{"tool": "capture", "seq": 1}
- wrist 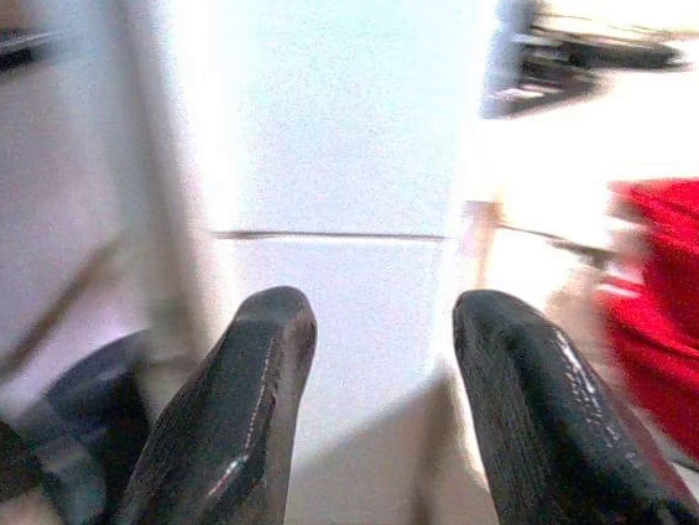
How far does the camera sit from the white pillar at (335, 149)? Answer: 21.9 centimetres
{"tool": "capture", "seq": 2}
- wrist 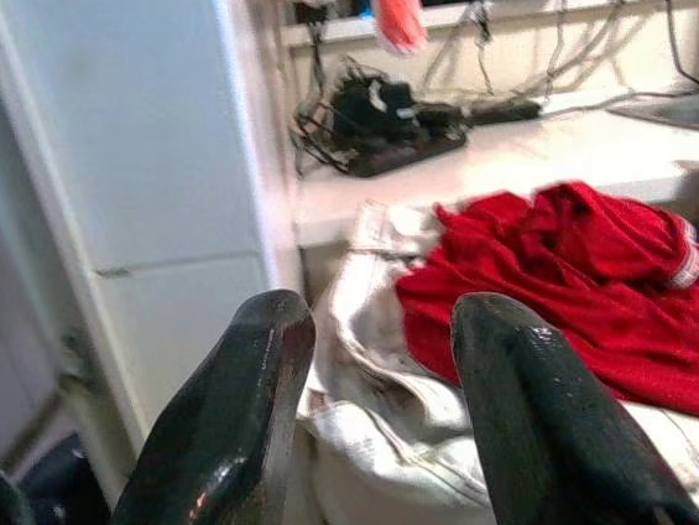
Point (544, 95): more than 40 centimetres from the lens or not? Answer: yes
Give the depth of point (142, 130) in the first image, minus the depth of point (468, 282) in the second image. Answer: -17.2 centimetres
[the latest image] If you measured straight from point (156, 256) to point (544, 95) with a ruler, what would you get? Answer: 93.3 centimetres
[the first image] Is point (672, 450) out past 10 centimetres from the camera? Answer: yes
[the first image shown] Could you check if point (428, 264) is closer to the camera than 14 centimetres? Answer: no
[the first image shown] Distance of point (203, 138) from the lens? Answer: 20.6 centimetres
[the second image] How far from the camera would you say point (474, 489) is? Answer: 28.1 centimetres
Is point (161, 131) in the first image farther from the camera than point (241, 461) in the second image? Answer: yes
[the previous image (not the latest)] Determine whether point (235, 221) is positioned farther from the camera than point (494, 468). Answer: yes
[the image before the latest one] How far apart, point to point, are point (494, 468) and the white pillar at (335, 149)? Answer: 16.3 centimetres
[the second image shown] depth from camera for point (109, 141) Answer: 31.0 centimetres
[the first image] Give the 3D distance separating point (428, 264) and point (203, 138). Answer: 12.3 centimetres
